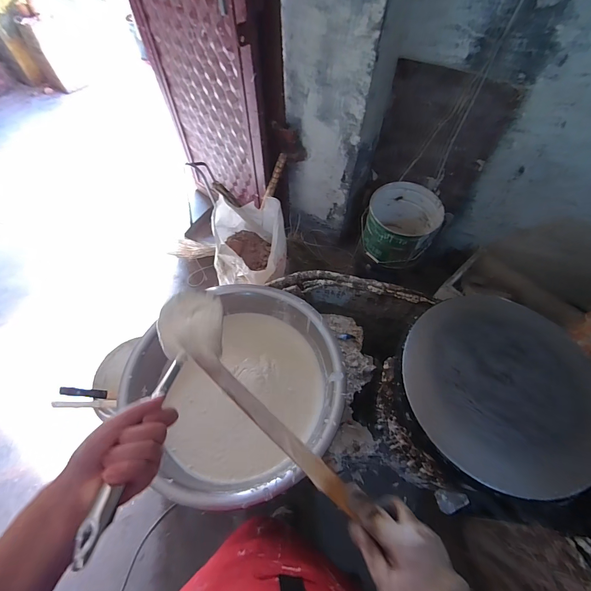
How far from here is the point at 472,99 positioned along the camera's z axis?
43.61 inches

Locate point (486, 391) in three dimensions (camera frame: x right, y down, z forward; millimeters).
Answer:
(367, 184, 604)

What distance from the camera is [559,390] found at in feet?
1.97

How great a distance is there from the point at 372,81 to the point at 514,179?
0.71 meters

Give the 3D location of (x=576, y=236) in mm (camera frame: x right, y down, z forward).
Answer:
(1163, -245, 1304)

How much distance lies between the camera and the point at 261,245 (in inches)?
55.42

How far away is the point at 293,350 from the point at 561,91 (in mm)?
1183

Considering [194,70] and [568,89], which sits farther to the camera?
[194,70]

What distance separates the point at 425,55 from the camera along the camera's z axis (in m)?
1.16

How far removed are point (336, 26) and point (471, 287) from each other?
1.23 meters

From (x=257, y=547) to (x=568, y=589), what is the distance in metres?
0.65

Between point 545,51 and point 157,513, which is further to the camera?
point 157,513

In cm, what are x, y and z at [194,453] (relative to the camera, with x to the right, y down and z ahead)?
(-23.8, 37.2, 74.1)

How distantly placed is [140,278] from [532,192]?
2.53 m

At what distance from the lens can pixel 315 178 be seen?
1.62m

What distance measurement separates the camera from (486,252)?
159.2 cm

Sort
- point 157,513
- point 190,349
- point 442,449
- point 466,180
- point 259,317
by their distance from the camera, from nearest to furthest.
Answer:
point 190,349 → point 442,449 → point 259,317 → point 157,513 → point 466,180

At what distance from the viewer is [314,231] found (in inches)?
74.65

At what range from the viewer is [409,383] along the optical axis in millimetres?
620

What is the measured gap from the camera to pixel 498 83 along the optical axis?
3.441 feet

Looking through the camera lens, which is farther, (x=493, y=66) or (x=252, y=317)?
(x=493, y=66)

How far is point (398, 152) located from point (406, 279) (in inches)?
27.17

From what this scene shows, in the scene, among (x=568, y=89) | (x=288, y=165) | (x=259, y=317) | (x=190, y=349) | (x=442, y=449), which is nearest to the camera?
(x=190, y=349)
